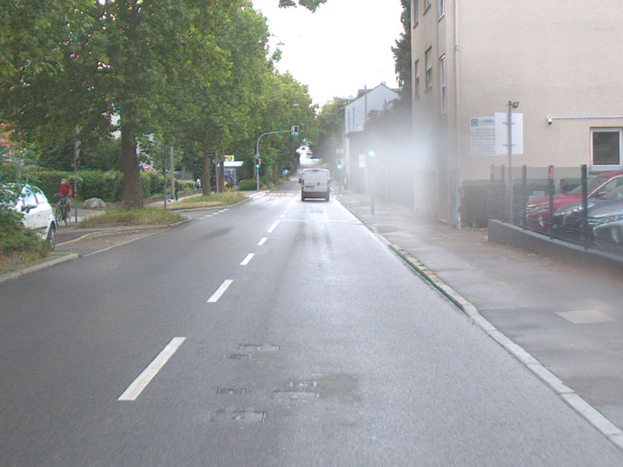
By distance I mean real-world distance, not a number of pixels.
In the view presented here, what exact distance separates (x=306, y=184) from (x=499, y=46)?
134 ft

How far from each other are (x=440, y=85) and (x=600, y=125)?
577 centimetres

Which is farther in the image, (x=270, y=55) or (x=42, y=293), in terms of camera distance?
(x=270, y=55)

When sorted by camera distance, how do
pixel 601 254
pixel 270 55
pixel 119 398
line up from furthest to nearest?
pixel 270 55 → pixel 601 254 → pixel 119 398

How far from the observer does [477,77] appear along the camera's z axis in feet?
108

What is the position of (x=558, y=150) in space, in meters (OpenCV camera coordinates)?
(8.04, -2.58, 32.94)

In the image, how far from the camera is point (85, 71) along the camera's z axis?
35.1 metres

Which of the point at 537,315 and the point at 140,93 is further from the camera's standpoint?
the point at 140,93

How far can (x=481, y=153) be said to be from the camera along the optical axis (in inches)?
1298

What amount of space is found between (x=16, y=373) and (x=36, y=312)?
161 inches

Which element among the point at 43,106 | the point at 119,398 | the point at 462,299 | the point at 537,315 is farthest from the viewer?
the point at 43,106

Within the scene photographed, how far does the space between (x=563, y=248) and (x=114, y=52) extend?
745 inches

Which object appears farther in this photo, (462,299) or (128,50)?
(128,50)

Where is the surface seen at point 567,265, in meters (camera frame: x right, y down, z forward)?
(4.33, 0.51, 17.20)

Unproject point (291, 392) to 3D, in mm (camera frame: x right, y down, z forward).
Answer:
(-148, 1139, 7768)

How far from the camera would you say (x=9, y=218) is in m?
17.8

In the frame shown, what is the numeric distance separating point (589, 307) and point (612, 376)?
4118 mm

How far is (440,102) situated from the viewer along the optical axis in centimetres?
3551

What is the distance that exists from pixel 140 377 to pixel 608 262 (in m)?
9.00

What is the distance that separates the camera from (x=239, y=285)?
15499 mm

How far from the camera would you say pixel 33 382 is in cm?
808

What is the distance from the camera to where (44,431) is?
21.5ft

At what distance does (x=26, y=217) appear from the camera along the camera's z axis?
19.0 metres
